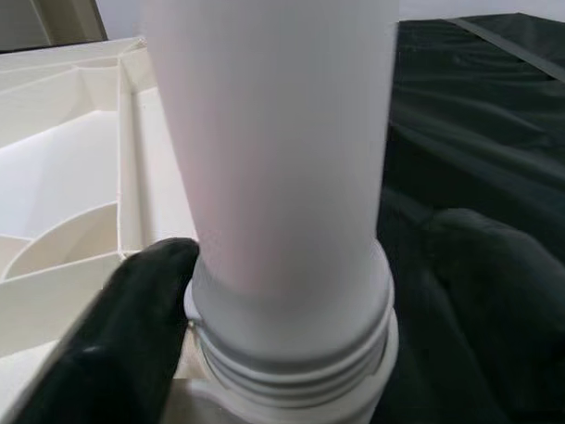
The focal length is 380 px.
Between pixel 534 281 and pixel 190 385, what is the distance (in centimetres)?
6.6

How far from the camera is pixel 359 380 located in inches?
2.74

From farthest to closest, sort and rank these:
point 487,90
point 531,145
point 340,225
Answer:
point 487,90 > point 531,145 > point 340,225

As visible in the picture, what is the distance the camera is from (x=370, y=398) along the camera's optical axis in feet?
0.231

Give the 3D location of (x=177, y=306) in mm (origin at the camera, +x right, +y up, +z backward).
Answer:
(-21, -19, -74)

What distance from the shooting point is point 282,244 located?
5.6cm

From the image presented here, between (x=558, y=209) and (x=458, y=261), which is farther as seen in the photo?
(x=558, y=209)

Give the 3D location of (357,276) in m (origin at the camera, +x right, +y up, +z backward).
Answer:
(0.012, -0.010, -0.061)

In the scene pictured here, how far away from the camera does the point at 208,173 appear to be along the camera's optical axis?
0.182ft

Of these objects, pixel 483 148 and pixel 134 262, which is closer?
pixel 134 262

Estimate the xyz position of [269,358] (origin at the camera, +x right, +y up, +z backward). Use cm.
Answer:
(-0.2, -2.6, -6.6)

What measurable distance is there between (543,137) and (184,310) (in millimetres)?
313

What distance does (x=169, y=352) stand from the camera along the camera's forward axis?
68 millimetres

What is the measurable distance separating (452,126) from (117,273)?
0.955 feet

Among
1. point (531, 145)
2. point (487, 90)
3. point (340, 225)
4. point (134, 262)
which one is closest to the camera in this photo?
point (340, 225)

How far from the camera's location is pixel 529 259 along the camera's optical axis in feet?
0.221

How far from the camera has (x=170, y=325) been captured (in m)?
0.070

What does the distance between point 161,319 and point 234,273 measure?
0.059 ft

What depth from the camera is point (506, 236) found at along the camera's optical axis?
7.4cm

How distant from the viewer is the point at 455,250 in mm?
78

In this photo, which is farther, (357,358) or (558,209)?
(558,209)

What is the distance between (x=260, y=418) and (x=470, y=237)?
0.055 metres

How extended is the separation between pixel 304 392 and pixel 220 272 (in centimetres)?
2.7
